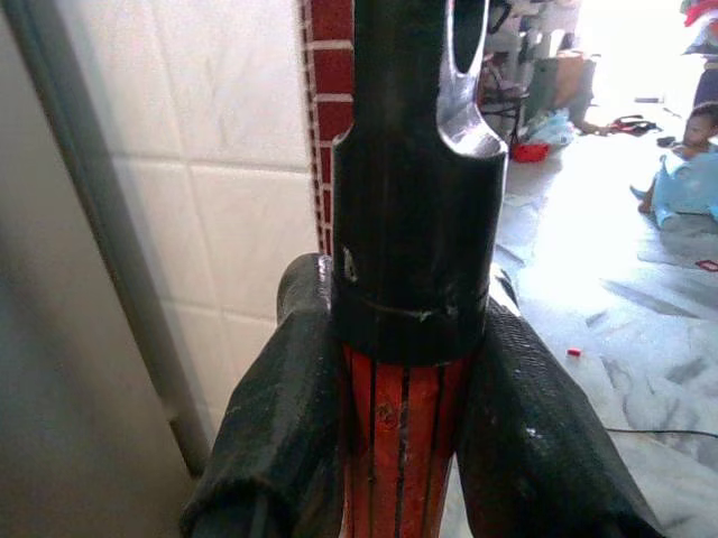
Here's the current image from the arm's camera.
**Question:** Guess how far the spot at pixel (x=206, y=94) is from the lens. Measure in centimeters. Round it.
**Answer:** It's 53 cm away.

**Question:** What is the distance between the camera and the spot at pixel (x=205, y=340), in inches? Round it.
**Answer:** Somewhere near 30 in.

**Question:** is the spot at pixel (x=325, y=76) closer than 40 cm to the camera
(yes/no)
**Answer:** no

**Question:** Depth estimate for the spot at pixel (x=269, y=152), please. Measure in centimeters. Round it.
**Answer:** About 54 cm from the camera.

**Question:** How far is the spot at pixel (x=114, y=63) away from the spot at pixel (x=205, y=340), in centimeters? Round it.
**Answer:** About 43 cm apart.

